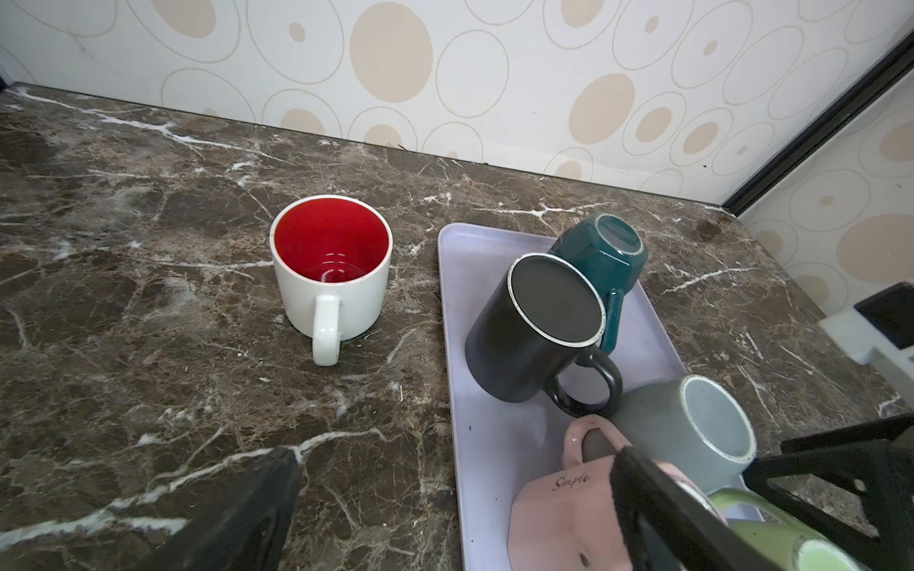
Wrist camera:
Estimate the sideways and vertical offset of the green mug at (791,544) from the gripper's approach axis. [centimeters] right: 17.3 centimeters, down: 9.3 centimeters
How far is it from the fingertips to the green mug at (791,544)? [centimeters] around 19.8 centimeters
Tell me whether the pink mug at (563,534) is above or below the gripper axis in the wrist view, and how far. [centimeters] down: 10.7 centimeters
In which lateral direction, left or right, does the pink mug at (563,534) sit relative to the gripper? right
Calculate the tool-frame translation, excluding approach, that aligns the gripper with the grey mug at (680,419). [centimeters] right: 14.5 centimeters, down: 7.1 centimeters
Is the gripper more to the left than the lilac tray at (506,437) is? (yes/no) yes
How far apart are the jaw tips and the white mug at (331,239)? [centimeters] around 23.1 centimeters
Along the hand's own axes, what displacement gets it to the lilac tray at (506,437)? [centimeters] right: 4.6 centimeters, down: 13.4 centimeters, forward: 12.2 centimeters
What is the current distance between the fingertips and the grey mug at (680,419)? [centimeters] around 18.0 centimeters
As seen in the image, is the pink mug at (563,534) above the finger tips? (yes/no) no
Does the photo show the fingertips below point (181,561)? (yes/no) no
